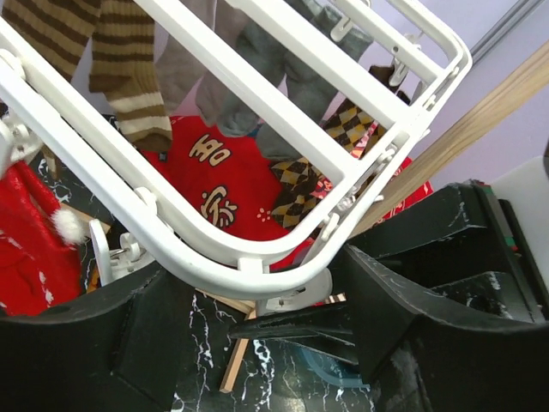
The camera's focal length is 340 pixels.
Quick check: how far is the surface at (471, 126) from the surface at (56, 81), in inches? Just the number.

10

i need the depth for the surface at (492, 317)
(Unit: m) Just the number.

0.07

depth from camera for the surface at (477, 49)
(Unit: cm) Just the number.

83

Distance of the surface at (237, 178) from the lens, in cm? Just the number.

55

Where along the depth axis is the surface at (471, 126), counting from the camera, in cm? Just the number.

25

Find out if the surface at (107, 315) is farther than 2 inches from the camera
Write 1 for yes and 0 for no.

1

